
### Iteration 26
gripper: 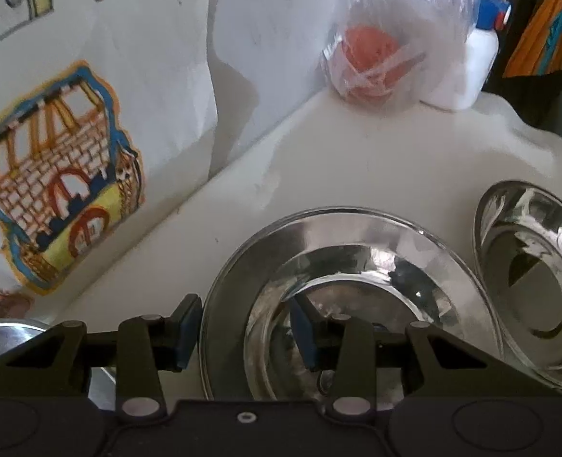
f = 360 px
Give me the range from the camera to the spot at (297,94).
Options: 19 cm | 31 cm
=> 31 cm
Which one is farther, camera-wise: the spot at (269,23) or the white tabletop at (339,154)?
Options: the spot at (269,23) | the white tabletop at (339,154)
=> the white tabletop at (339,154)
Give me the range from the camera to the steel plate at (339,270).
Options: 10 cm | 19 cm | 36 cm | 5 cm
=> 19 cm
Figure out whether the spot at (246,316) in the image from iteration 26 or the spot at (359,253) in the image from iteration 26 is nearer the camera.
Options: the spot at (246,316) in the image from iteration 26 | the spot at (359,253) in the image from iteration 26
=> the spot at (246,316) in the image from iteration 26

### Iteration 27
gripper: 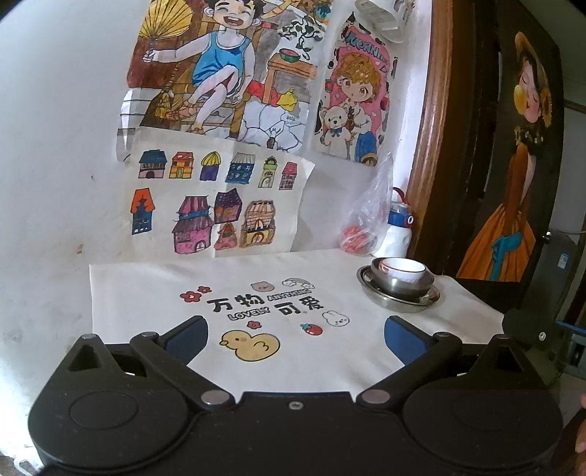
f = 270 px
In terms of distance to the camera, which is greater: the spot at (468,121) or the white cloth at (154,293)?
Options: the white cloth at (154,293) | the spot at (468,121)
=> the spot at (468,121)
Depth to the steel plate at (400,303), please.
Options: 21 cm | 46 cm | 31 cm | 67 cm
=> 46 cm
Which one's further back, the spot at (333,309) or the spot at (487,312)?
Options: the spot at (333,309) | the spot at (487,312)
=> the spot at (487,312)
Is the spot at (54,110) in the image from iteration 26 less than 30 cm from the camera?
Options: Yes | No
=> Yes
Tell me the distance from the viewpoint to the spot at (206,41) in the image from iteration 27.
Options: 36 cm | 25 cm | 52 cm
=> 36 cm
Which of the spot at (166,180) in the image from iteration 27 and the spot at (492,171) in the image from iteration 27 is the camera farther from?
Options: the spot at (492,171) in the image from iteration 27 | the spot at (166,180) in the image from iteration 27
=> the spot at (492,171) in the image from iteration 27
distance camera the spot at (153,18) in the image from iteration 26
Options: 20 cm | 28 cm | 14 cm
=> 14 cm
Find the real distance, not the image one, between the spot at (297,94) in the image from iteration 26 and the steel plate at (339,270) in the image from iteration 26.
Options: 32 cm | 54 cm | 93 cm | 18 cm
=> 18 cm
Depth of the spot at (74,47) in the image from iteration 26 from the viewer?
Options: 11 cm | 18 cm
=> 11 cm
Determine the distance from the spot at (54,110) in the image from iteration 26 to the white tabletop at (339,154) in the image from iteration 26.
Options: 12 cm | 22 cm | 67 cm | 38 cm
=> 22 cm
